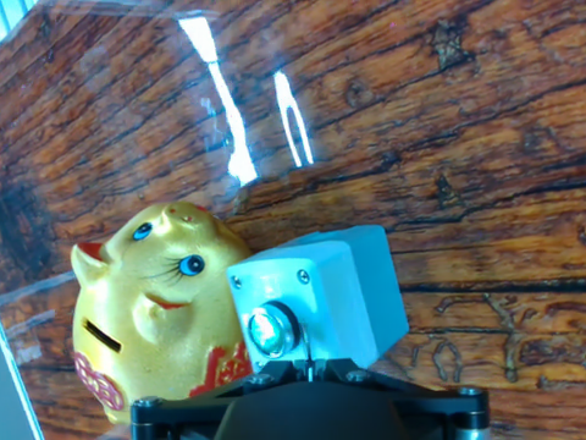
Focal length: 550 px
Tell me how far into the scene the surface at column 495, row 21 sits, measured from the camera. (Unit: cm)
The camera sees the surface at column 495, row 21 at a depth of 26.8 cm.
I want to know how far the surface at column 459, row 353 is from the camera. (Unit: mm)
The surface at column 459, row 353 has a depth from the camera of 325 mm.
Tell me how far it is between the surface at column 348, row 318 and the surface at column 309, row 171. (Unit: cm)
The straight-line distance between the surface at column 348, row 318 and the surface at column 309, row 171 is 10.9 cm.
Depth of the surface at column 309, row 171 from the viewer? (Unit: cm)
Along the camera's viewing axis, the surface at column 309, row 171 is 36.2 cm out.
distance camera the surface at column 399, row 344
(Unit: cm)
The camera is separated from the surface at column 399, row 344 by 35.1 cm.
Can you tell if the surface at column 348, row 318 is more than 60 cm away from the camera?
Nope
